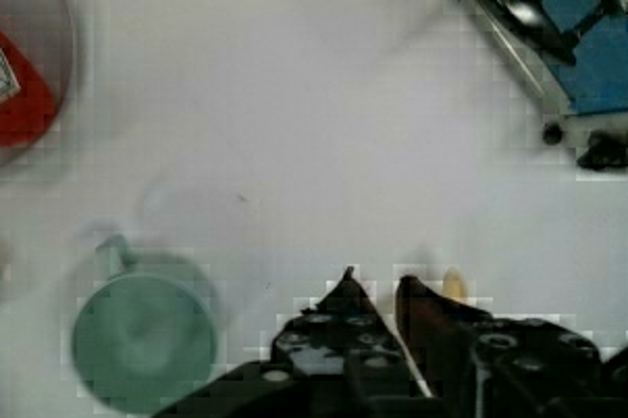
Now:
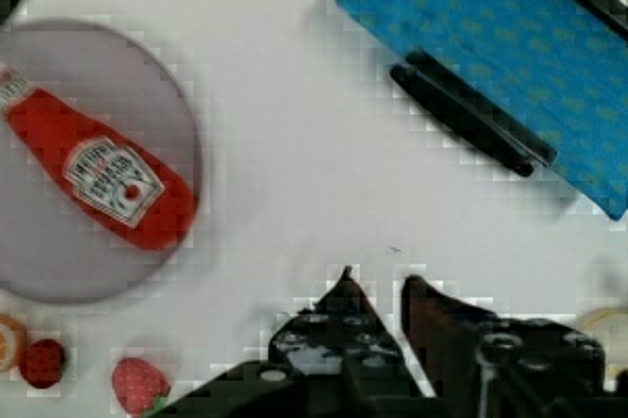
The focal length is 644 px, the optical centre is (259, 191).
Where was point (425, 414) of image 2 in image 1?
on the gripper
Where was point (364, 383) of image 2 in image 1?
on the gripper
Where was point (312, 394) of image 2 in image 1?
on the gripper
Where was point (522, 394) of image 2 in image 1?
on the gripper
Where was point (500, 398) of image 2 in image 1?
on the gripper
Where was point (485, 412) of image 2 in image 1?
on the gripper
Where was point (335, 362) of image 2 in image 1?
on the gripper
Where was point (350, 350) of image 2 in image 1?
on the gripper
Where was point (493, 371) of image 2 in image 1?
on the gripper
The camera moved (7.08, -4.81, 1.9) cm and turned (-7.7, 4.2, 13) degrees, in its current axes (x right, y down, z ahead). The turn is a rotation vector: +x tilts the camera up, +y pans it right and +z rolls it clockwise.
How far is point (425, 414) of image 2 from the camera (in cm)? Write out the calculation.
Match in image 1: it moves with the camera, so can't triangulate
Depth by eye ≈ 8.8 cm
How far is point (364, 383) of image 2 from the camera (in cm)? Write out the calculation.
Match in image 1: it moves with the camera, so can't triangulate
Depth by eye ≈ 10.4 cm
